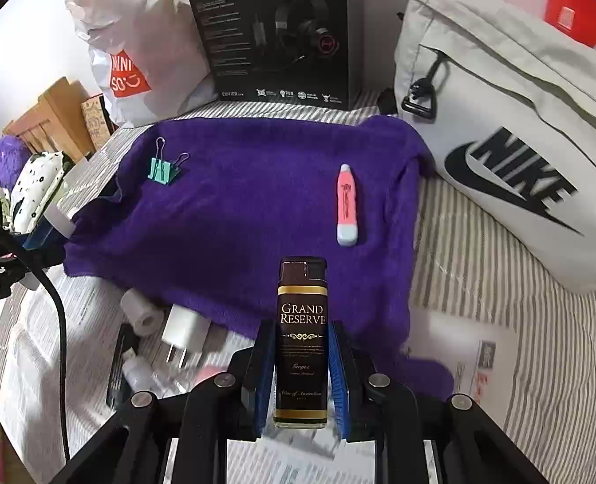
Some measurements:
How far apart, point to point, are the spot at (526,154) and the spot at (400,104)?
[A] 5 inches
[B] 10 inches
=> [A]
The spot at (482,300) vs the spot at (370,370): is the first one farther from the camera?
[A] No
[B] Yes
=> [B]
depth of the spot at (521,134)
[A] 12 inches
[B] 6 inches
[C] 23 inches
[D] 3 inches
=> [B]
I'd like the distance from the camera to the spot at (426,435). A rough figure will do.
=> 2 inches.
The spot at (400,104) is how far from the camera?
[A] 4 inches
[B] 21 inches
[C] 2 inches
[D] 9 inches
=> [D]
